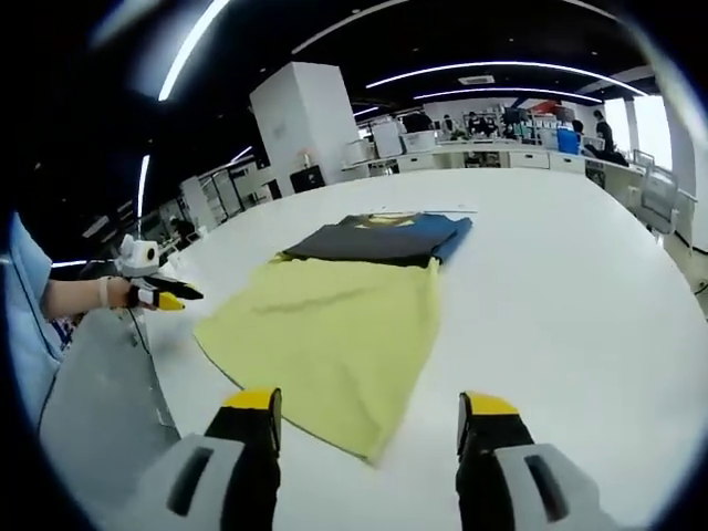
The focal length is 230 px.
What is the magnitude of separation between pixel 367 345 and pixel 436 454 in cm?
11.5

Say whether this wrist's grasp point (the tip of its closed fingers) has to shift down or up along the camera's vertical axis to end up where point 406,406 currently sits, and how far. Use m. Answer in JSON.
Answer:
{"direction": "down", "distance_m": 0.033}

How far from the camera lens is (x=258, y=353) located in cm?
23.4

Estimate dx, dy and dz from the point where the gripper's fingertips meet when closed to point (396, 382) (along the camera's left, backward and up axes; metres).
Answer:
(-0.013, -0.039, -0.021)

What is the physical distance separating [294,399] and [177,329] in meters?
0.342

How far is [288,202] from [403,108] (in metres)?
5.861

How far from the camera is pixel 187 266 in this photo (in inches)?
29.20

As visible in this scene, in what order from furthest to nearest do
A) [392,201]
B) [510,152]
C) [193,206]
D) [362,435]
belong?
[193,206] → [510,152] → [392,201] → [362,435]

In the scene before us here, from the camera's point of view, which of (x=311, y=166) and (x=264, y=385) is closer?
(x=264, y=385)

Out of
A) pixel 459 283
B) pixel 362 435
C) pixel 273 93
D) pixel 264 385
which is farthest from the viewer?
pixel 273 93

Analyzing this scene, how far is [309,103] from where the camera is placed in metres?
2.115

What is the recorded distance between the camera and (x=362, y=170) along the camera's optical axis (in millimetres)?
2883

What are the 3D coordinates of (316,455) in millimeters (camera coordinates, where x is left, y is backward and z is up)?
(34, -129, -122)

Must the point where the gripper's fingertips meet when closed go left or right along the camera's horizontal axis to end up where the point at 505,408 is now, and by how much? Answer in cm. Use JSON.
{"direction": "right", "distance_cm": 4.9}

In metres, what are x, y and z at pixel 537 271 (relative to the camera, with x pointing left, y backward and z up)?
(-0.206, -0.226, 0.013)

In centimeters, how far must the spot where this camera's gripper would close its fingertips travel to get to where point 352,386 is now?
5.8

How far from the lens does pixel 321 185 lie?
2554 millimetres

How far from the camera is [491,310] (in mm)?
202

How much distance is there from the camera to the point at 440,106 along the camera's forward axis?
4685 millimetres

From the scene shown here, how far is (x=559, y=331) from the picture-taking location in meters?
0.152

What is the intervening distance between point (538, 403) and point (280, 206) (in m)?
1.302

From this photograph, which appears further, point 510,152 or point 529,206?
point 510,152

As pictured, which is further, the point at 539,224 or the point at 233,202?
the point at 233,202

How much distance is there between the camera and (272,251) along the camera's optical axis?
20.53 inches

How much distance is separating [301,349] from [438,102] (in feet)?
22.649

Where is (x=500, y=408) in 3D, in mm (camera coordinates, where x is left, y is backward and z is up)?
(-58, -78, -55)

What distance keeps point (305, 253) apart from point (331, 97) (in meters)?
3.057
